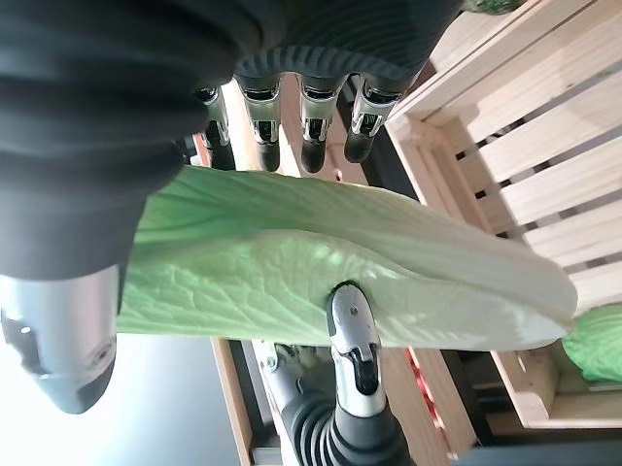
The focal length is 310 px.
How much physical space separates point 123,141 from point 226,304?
0.083 m

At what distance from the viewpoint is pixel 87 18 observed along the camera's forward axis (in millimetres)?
36

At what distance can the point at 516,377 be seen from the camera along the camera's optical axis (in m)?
0.410

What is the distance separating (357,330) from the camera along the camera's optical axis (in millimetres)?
138

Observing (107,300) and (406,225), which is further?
(406,225)

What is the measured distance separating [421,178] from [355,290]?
410mm

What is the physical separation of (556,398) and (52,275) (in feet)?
1.775

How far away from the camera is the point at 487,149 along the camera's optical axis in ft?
1.671

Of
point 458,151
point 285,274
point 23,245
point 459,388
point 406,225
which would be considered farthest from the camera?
point 458,151

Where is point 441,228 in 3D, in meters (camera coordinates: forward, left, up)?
(0.160, -0.075, 0.010)

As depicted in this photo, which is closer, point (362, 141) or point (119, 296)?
point (119, 296)

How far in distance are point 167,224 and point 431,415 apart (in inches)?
17.30

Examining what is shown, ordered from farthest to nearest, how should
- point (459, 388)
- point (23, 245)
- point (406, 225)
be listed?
point (459, 388) → point (406, 225) → point (23, 245)

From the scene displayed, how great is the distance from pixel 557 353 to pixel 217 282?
56.0 centimetres

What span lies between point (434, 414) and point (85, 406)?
1.483 ft

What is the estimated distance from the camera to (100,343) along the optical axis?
66mm

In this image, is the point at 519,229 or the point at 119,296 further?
the point at 519,229

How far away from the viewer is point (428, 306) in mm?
165

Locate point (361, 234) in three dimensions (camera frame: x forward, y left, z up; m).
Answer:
(0.136, -0.028, 0.006)

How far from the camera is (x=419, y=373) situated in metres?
0.423

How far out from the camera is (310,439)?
16.4 centimetres

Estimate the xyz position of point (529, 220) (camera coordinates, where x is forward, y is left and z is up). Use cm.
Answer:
(48.0, -35.8, 4.1)

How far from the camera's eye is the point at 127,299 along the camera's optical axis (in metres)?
0.106
